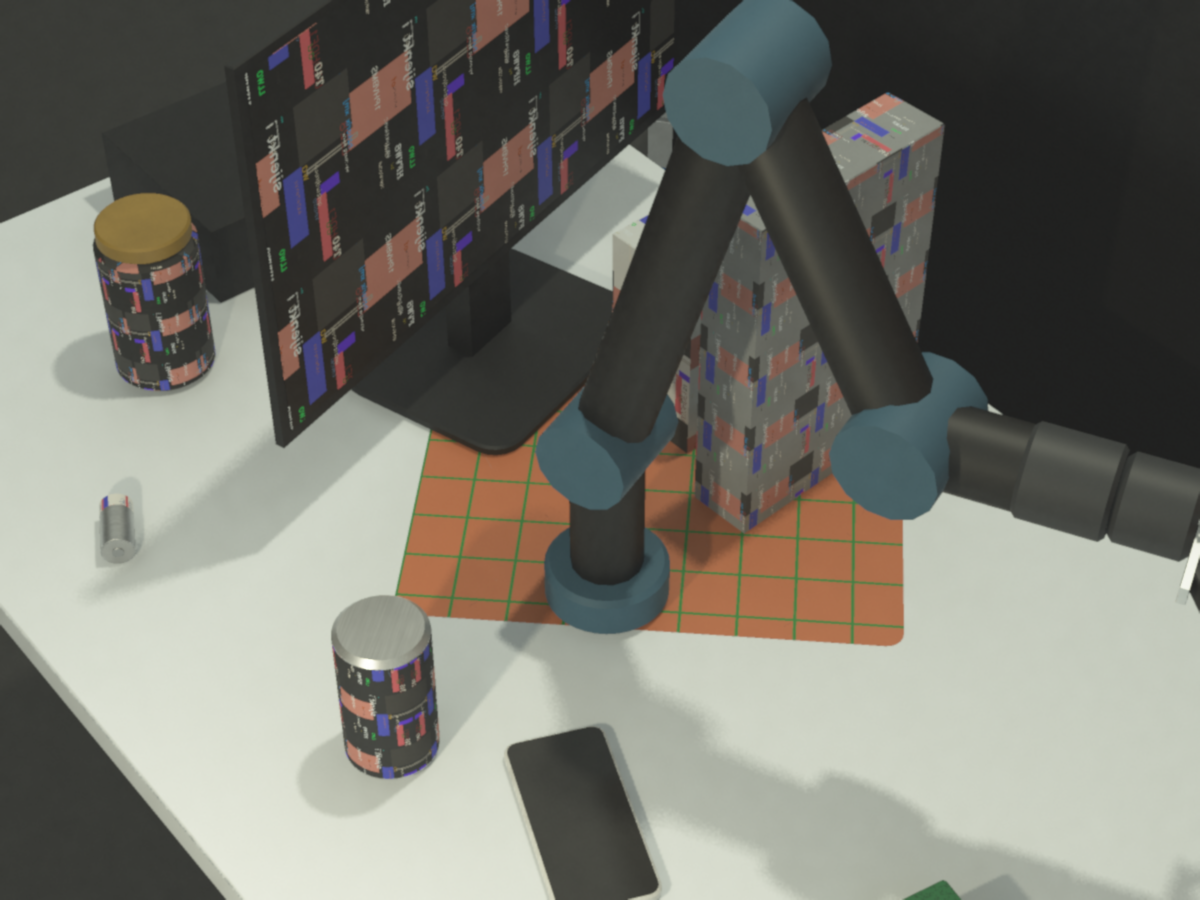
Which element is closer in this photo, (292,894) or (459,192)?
(292,894)

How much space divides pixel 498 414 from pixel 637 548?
23.3 centimetres

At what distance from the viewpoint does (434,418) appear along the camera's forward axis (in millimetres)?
1803

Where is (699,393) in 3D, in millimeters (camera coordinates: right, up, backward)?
(74, 42, -1676)

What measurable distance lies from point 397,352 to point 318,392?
0.690 feet

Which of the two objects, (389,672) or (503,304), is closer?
(389,672)

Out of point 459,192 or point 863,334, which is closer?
point 863,334

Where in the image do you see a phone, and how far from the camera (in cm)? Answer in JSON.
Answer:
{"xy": [581, 818], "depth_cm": 151.6}

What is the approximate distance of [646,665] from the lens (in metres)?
1.626

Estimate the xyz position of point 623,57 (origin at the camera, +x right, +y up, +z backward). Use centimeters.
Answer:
(1.9, 32.2, -185.4)

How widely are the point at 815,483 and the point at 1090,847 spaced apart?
38.1cm

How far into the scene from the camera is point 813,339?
1.644m

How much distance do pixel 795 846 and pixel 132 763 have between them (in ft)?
1.506

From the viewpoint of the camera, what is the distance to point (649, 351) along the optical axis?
1460mm

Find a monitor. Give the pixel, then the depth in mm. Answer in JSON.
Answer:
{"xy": [434, 200], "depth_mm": 1691}

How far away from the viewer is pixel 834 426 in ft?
5.686

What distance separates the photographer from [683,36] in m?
2.452

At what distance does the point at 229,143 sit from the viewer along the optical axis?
6.438ft

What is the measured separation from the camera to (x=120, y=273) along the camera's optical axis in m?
1.754
